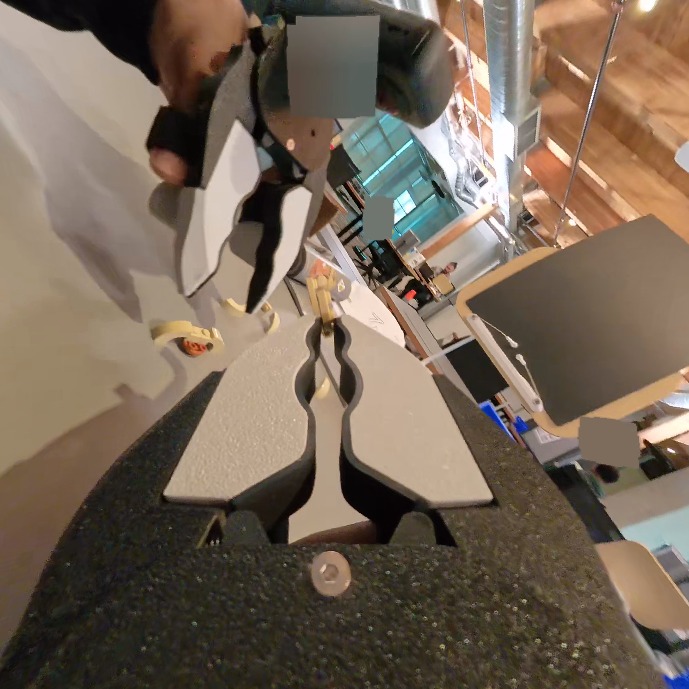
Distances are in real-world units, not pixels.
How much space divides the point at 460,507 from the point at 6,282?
7.83 inches

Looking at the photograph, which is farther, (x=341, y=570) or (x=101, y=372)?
(x=101, y=372)

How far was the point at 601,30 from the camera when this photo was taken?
121.10 inches

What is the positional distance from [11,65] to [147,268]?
0.585 feet

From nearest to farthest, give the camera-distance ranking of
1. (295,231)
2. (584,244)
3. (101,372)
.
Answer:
(101,372)
(295,231)
(584,244)

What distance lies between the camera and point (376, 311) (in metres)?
0.654

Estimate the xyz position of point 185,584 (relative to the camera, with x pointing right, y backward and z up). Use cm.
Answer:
(-2.3, -4.7, -3.4)

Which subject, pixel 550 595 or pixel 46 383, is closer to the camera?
pixel 550 595

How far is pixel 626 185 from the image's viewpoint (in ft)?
12.868

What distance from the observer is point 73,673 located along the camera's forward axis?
3.9 centimetres

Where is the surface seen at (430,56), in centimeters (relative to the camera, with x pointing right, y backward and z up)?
(3.7, -14.7, 12.5)

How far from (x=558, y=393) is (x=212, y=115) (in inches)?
25.77

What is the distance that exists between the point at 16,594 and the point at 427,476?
0.127m

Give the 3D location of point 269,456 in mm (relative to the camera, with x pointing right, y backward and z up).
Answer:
(-16, -71, -24)

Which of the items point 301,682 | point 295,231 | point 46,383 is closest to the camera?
point 301,682

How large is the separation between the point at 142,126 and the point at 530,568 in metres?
0.458

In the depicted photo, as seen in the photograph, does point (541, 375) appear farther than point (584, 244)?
No

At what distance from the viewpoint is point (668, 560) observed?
2.156m

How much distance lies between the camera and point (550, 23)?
3287mm

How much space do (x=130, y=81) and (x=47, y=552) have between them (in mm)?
494

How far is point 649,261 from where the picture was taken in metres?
0.669

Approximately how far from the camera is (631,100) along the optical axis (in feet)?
9.731

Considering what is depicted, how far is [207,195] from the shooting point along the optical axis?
0.163 m
